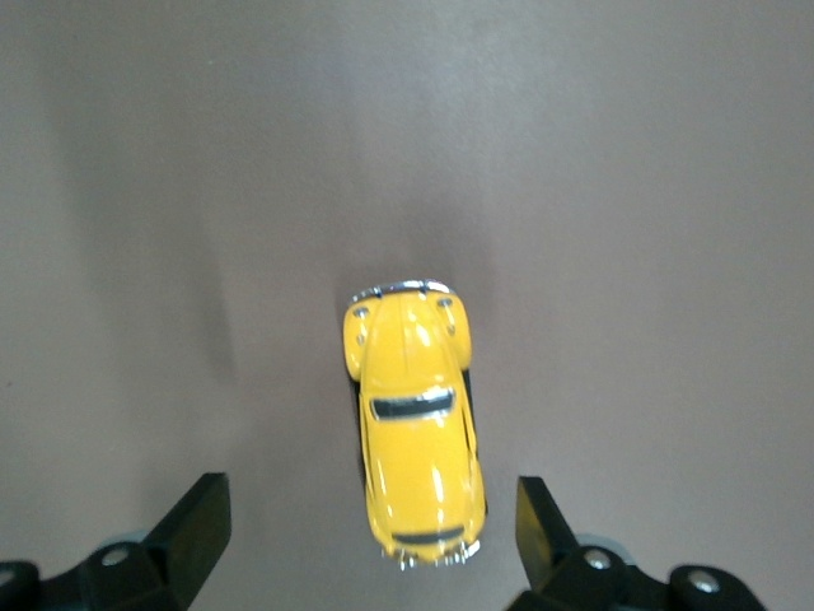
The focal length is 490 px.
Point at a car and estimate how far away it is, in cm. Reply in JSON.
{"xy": [405, 330], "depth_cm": 17.3}
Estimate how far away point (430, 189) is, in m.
0.188
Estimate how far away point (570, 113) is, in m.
0.186
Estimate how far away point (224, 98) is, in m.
0.181
